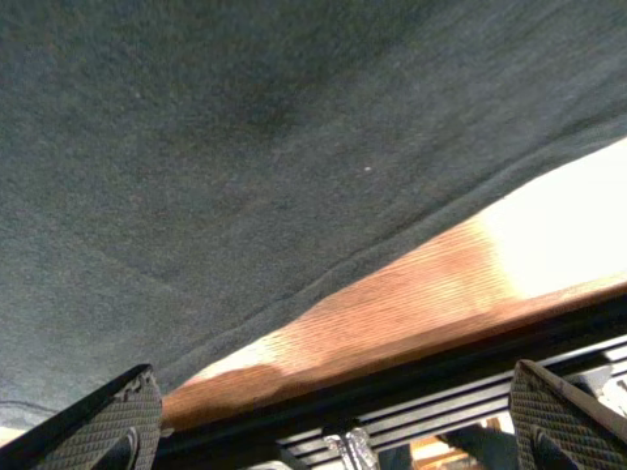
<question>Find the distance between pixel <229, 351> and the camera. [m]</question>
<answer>0.187 m.</answer>
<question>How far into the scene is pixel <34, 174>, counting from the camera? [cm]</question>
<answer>11.5 cm.</answer>
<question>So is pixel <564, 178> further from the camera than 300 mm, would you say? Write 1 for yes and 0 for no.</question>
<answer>0</answer>
